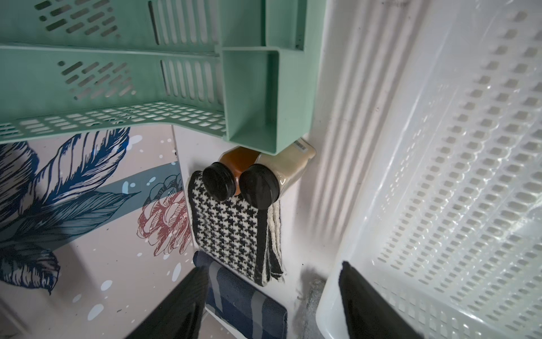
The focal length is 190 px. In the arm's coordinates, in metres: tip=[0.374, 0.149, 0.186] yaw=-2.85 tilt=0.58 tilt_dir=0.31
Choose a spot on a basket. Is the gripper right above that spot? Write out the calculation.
Basket: at (207, 67)
Spot straight below the gripper: (353, 154)
Error right in the picture ≈ -0.220 m
Error up in the picture ≈ 0.083 m
Picture right, in the arm's axes = (cos(yaw), sin(yaw)) = (cos(-2.85), sin(-2.85)) = (-0.958, -0.287)
Picture up, in the arm's axes = (-sin(yaw), cos(yaw)) = (0.287, -0.958)
Move = error right × picture right + error up × picture up = -0.220 × (-0.958, -0.287) + 0.083 × (0.287, -0.958) = (0.235, -0.016) m
Target = tip + move = (0.374, 0.149) + (0.235, -0.016) = (0.609, 0.133) m
Length of the move = √(0.235² + (-0.016)²) = 0.236 m
Lined up (within 0.02 m)? 0.236 ≥ 0.02, so no
